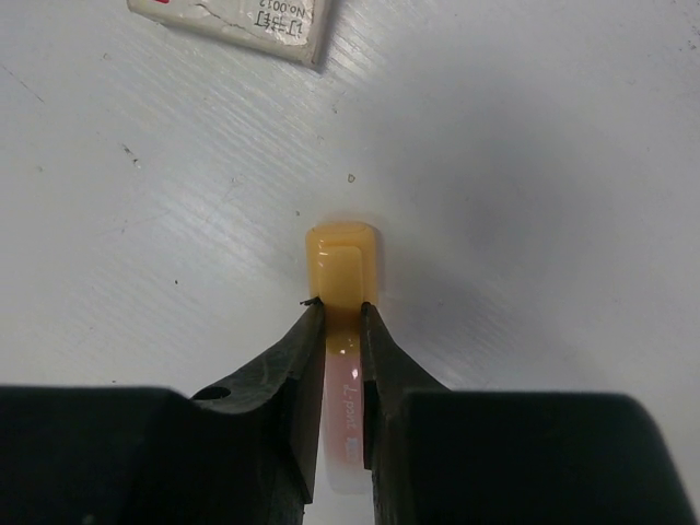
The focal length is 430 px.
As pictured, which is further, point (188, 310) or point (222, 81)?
point (188, 310)

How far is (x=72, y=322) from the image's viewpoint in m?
0.170

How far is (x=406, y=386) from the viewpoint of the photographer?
0.259 ft

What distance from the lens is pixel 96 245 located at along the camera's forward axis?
0.518ft

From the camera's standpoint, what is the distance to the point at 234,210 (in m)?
0.151

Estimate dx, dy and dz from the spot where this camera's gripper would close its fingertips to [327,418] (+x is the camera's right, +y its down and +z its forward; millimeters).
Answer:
(-6, 42, 15)

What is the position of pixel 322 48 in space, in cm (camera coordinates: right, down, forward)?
(-1.2, -6.5, 13.1)

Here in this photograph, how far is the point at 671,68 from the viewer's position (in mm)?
130

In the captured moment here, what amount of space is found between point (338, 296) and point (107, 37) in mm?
109

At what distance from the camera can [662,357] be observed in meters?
0.165

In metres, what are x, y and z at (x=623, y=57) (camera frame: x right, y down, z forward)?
(0.080, -0.061, 0.129)

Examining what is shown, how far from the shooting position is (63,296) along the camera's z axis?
0.545ft

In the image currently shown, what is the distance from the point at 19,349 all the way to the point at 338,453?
0.139 metres

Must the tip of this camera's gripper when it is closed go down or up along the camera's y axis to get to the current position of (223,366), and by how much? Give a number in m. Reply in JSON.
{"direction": "down", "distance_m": 0.025}

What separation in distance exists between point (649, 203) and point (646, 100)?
34 mm

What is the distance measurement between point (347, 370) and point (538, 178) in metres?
0.093

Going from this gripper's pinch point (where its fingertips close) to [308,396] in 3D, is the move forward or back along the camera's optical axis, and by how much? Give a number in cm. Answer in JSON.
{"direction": "back", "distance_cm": 5.2}

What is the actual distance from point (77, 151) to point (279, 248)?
76 mm

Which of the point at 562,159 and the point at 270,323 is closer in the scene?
the point at 562,159

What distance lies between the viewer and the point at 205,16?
116 mm

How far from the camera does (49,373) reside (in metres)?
0.180

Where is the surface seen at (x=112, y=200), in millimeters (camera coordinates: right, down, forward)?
(-88, -21, 152)

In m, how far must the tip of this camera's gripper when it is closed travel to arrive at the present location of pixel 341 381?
0.026

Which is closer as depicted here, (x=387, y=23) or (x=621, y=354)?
(x=387, y=23)

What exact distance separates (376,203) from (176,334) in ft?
0.312
